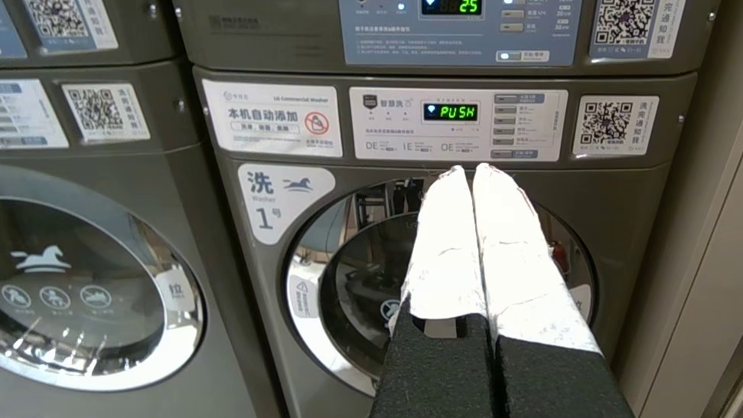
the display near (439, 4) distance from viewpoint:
58 centimetres.
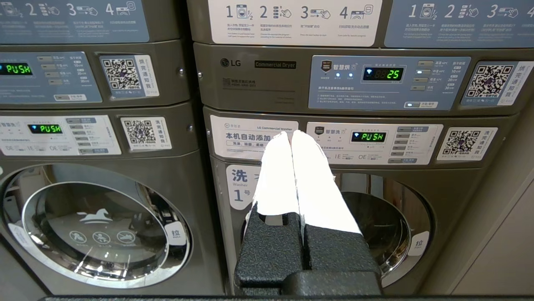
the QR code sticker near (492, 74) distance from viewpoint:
50 centimetres.
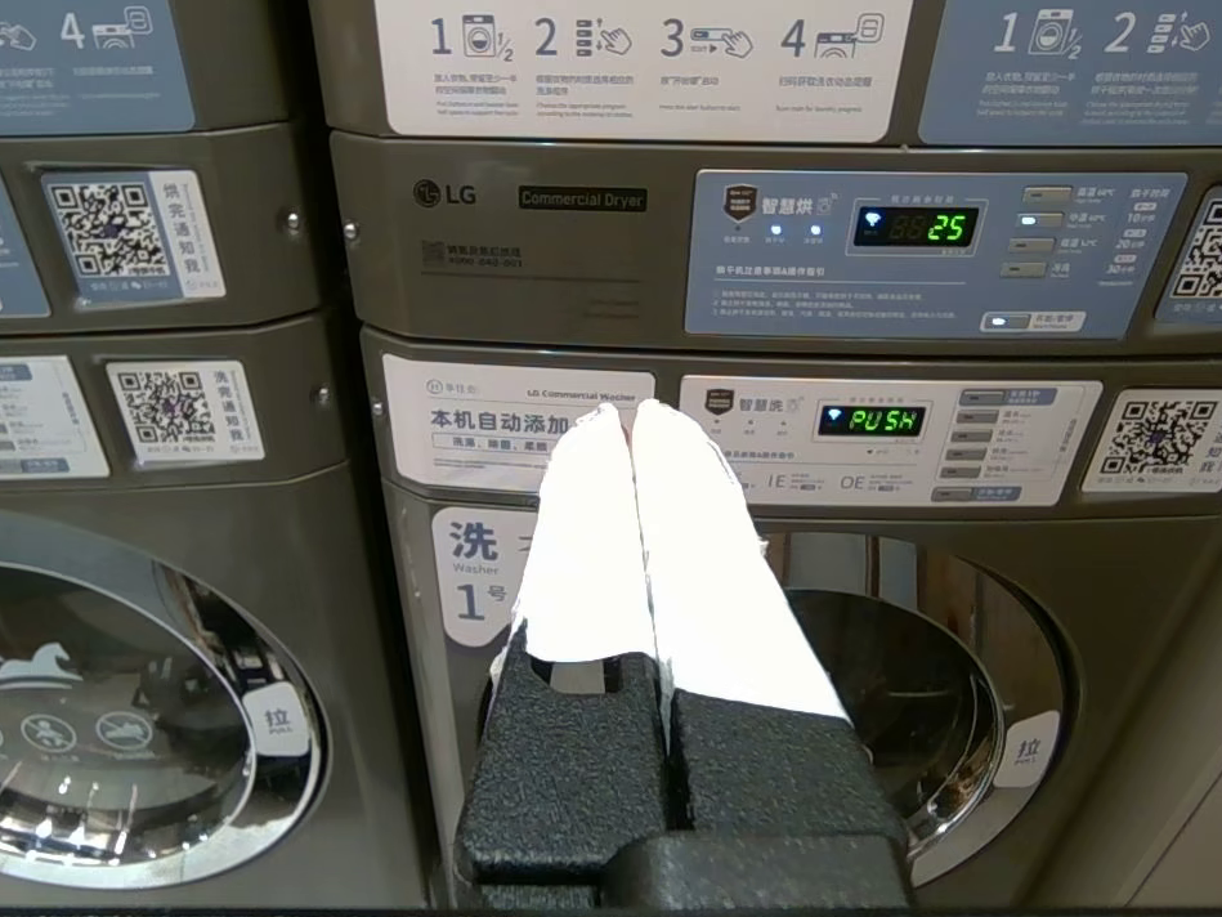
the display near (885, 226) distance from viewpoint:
50 centimetres.
